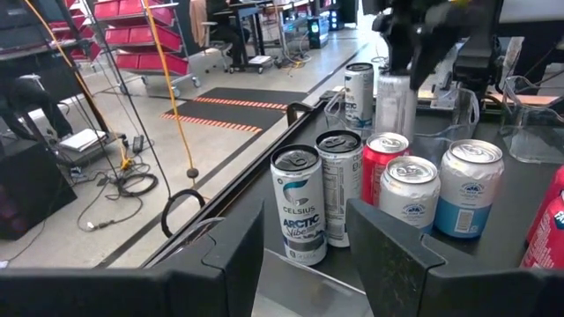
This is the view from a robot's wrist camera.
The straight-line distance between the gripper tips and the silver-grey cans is 20.9 cm.
